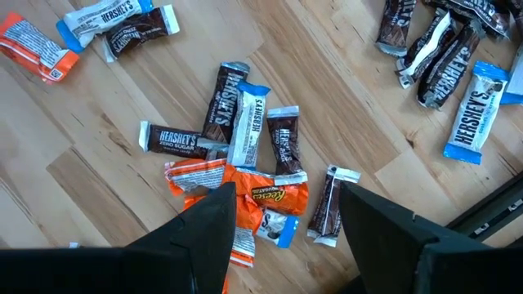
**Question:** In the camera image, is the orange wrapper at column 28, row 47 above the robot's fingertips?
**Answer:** Yes.

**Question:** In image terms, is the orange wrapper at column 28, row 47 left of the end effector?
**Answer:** Yes.

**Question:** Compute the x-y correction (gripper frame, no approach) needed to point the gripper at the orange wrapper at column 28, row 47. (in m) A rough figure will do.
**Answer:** 0.24m left, then 0.06m up.

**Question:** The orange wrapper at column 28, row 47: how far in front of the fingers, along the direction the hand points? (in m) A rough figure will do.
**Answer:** 0.17m.

